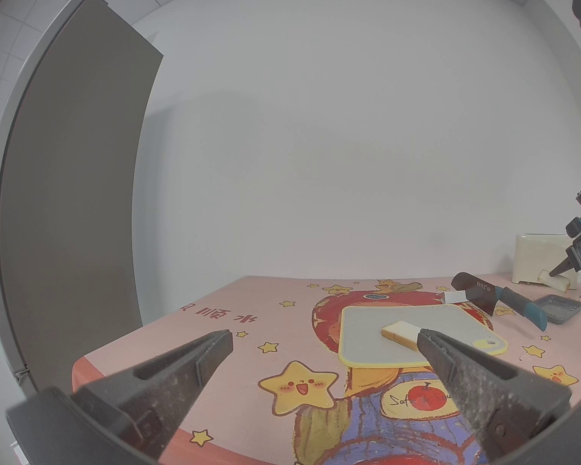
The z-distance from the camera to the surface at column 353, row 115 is 65 cm.
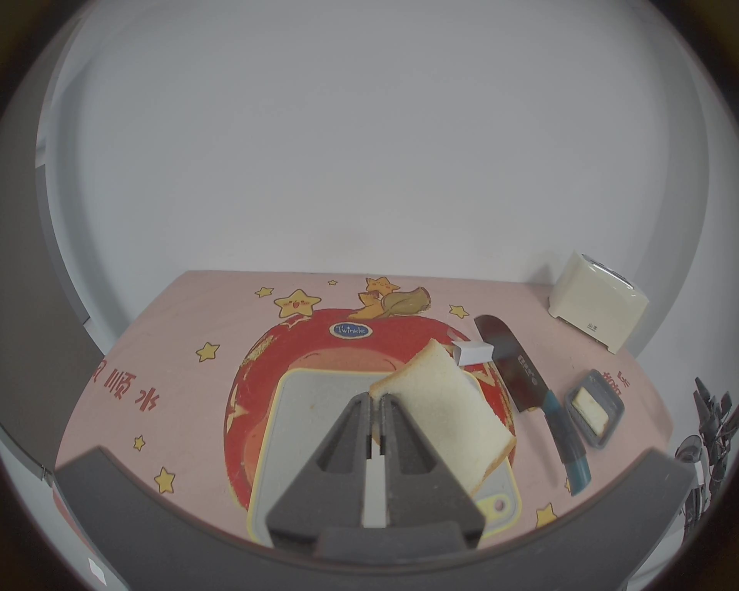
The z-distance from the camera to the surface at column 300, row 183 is 35 cm.
